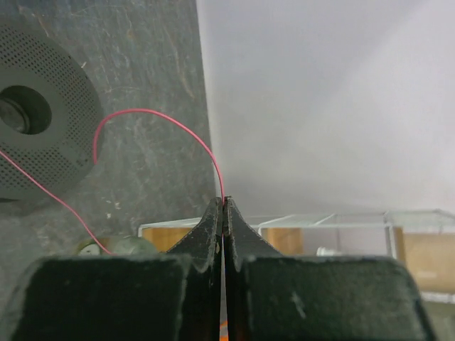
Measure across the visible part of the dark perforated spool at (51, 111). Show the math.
Physical span ≈ 18.4 cm
Edge pixels: (51, 40), (51, 190)
Apparent span = 190 - 40 = 150 px
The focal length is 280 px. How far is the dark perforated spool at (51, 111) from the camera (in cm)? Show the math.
Depth = focal length * physical span / apparent span = 280 * 18.4 / 150 = 34.3 cm
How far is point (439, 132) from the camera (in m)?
0.562
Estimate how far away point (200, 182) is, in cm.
70.8
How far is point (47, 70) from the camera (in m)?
0.331
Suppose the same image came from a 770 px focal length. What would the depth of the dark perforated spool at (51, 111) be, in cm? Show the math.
Depth = focal length * physical span / apparent span = 770 * 18.4 / 150 = 94.5 cm
